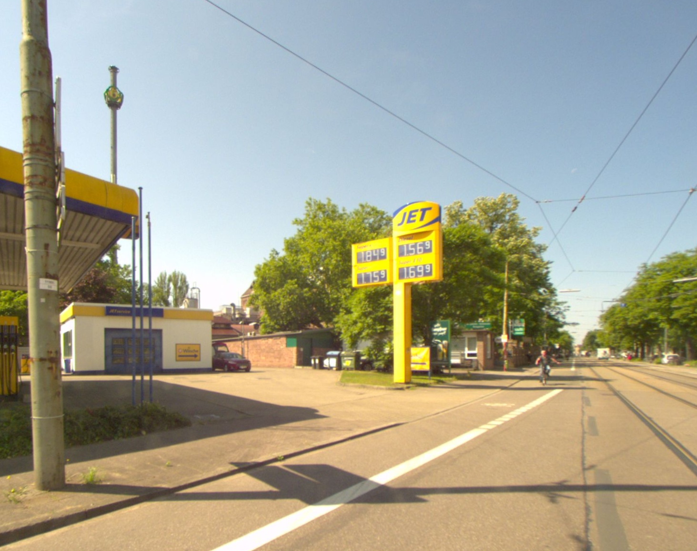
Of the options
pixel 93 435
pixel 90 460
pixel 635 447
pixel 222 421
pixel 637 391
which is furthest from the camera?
pixel 637 391

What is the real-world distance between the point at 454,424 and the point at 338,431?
10.6 ft

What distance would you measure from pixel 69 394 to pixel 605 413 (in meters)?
16.8

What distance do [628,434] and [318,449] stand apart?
6.63 m

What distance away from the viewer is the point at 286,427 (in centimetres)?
926

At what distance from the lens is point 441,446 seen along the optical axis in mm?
8100

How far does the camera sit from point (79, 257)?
532 inches

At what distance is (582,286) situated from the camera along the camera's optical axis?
4740 cm

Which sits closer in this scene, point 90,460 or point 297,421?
point 90,460

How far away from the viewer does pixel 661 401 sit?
16.2m

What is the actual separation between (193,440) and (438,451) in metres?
4.48

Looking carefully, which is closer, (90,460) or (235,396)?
(90,460)

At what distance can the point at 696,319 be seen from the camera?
50236mm

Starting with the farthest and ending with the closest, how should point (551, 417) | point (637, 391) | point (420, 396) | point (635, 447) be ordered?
point (637, 391) → point (420, 396) → point (551, 417) → point (635, 447)

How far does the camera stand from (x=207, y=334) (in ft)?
96.8

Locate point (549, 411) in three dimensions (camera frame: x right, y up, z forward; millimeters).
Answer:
(5692, -4003, 13390)

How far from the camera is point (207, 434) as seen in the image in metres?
7.91

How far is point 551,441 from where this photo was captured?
878cm

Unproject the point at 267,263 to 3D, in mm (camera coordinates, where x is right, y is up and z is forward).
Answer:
(-8185, 1120, 42275)

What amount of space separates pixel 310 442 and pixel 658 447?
6136 mm

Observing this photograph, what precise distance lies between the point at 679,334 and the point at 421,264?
57844 mm

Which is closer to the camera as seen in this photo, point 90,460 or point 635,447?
point 90,460

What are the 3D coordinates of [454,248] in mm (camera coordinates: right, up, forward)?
(5897, 1378, 27925)
